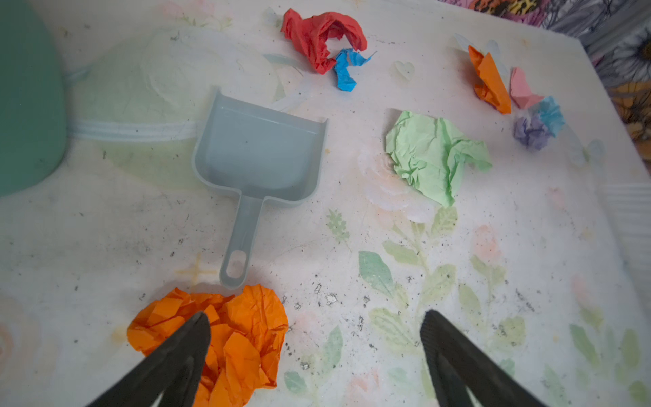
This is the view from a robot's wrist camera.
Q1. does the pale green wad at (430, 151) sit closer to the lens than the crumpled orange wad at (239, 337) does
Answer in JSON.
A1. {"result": false}

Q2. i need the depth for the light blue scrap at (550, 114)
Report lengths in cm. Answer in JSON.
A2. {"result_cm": 37.9}

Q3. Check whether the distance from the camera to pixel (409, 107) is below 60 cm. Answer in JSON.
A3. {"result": true}

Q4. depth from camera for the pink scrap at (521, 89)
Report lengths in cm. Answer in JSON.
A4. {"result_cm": 40.7}

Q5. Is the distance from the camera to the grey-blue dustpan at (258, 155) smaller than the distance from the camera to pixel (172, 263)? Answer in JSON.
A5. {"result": false}

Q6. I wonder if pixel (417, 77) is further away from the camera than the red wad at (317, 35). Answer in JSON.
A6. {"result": true}

